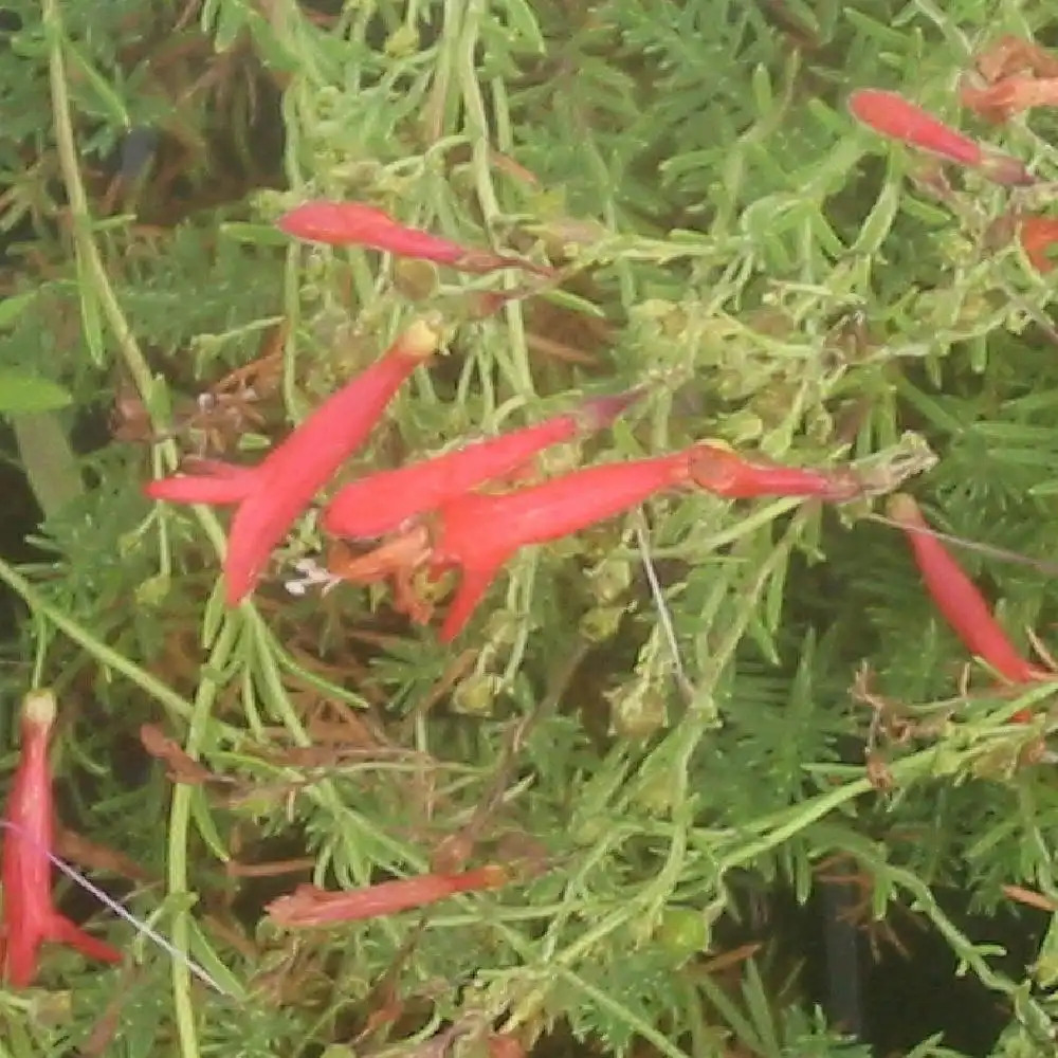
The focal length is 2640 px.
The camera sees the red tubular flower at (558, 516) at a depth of nineteen centimetres.
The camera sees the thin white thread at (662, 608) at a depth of twenty centimetres.
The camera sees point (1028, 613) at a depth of twenty-four centimetres.
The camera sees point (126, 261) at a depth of twenty-seven centimetres.
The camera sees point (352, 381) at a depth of twenty centimetres.
